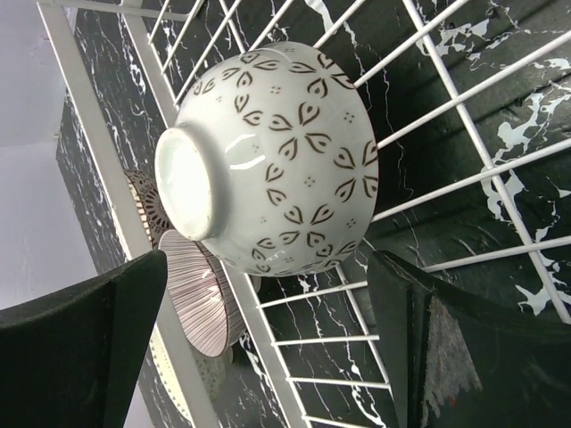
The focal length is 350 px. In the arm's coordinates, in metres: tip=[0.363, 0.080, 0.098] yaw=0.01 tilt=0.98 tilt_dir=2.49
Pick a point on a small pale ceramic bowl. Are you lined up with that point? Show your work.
Small pale ceramic bowl: at (266, 167)
Where the gripper would land if lowered vertically: (267, 256)
Error right in the picture ≈ 0.006 m
Error up in the picture ≈ 0.041 m
Picture right, in the arm's axes = (cos(yaw), sin(yaw)) = (cos(0.01), sin(0.01)) = (1.000, 0.010)
Picture up, in the arm's axes = (-sin(yaw), cos(yaw)) = (-0.010, 1.000)
Move = error right × picture right + error up × picture up = 0.006 × (1.000, 0.010) + 0.041 × (-0.010, 1.000) = (0.006, 0.041) m
Target = tip + move = (0.363, 0.080) + (0.006, 0.041) = (0.369, 0.121) m
Distance to move = √(0.006² + 0.041²) = 0.041 m
Lined up (within 0.02 m)? 0.041 ≥ 0.02, so no
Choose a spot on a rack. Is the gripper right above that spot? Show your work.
Rack: at (169, 333)
Where the gripper would land if lowered vertically: (267, 256)
Error right in the picture ≈ -0.066 m
Error up in the picture ≈ -0.068 m
Picture right, in the arm's axes = (cos(yaw), sin(yaw)) = (cos(0.01), sin(0.01)) = (1.000, 0.010)
Picture up, in the arm's axes = (-sin(yaw), cos(yaw)) = (-0.010, 1.000)
Move = error right × picture right + error up × picture up = -0.066 × (1.000, 0.010) + (-0.068) × (-0.010, 1.000) = (-0.065, -0.069) m
Target = tip + move = (0.363, 0.080) + (-0.065, -0.069) = (0.298, 0.011) m
Distance to move = √((-0.065)² + (-0.069)²) = 0.095 m
Lined up (within 0.02 m)? 0.095 ≥ 0.02, so no
